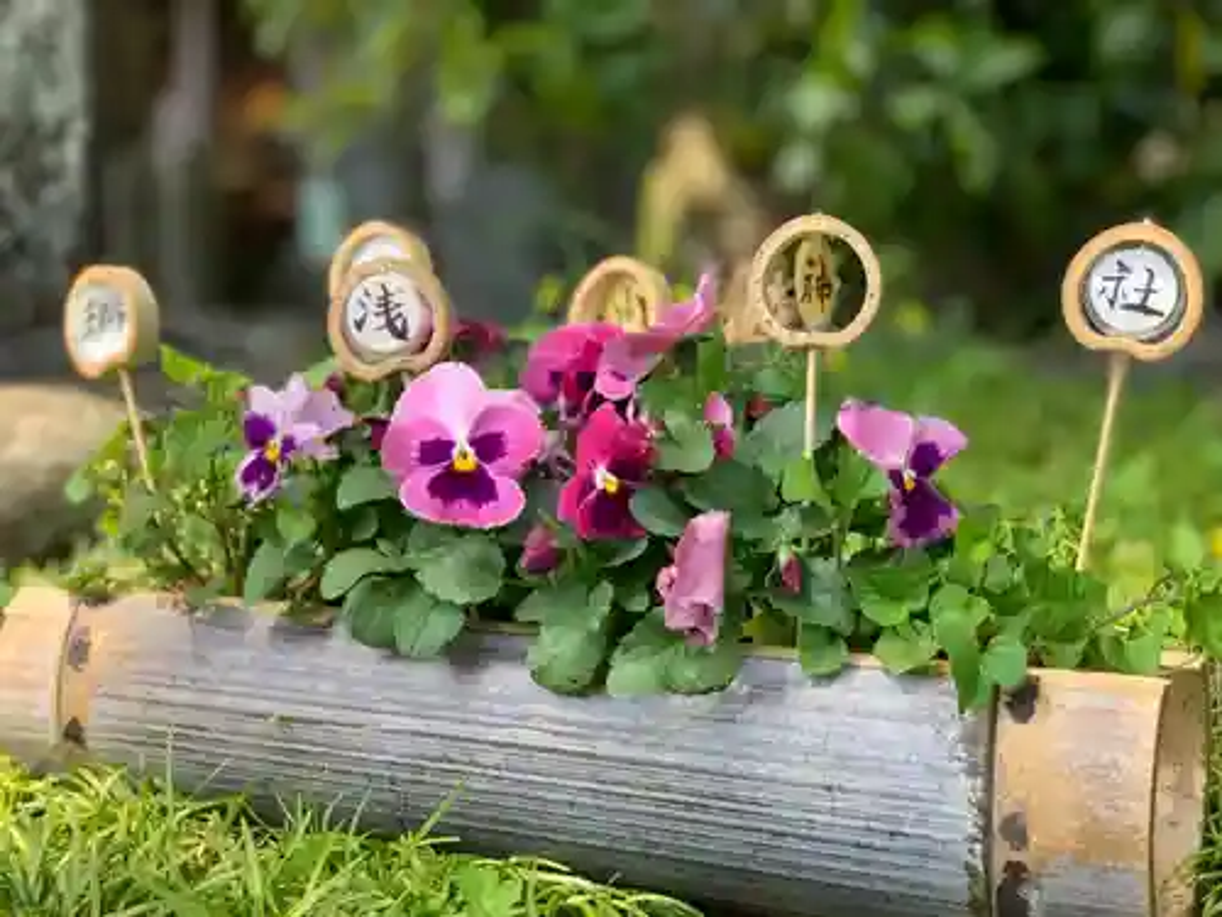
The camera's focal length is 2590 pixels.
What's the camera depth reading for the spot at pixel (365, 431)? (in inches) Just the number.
39.8
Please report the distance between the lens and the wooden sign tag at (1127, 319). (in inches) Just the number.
36.4
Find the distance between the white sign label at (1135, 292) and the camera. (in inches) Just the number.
36.3
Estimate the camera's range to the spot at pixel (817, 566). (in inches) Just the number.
36.6
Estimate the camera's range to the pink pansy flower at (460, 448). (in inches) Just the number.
37.5
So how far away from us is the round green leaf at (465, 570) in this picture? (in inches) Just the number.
37.5
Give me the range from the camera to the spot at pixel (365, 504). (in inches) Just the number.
39.2
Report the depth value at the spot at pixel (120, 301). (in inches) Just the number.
40.9
